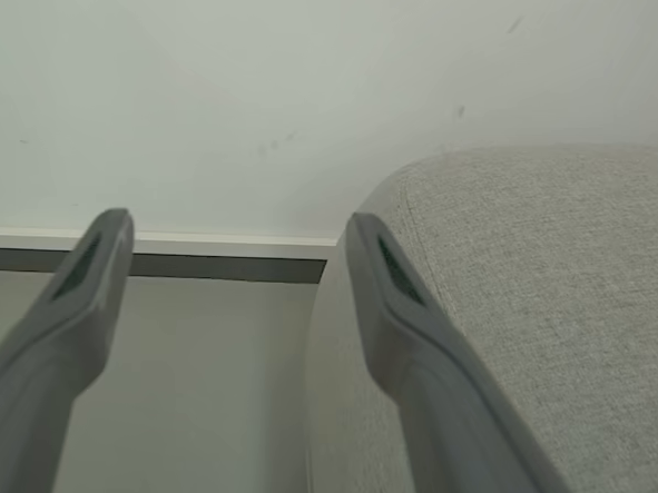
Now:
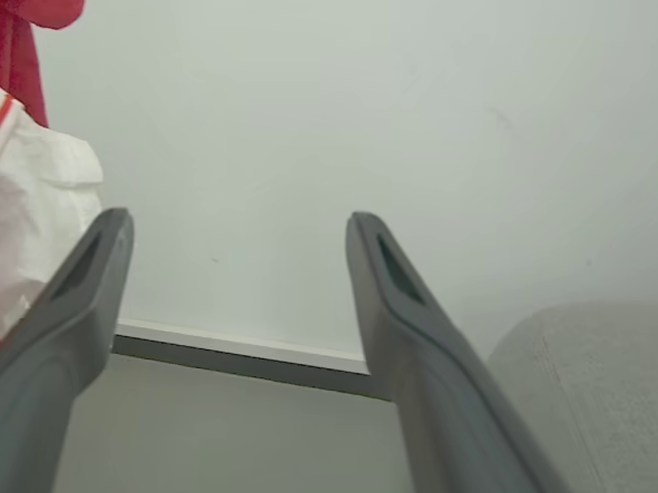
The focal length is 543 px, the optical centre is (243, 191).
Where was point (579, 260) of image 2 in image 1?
[446, 109]
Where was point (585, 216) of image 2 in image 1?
[454, 55]
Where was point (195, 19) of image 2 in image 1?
out of view
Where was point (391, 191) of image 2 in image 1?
[227, 33]
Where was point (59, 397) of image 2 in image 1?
on the gripper
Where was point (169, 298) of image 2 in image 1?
out of view
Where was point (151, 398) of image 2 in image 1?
out of view
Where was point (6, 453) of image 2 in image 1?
on the gripper
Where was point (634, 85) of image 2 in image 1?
out of view
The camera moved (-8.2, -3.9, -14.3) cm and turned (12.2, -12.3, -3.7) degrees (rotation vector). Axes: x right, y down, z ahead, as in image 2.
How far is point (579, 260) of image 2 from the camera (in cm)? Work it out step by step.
Match in image 1: (446, 109)
Lens distortion: too large to triangulate
Depth ~ 67.4 cm
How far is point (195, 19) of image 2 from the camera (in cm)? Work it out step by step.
Match in image 1: out of view, so can't triangulate
Depth ~ 68.2 cm
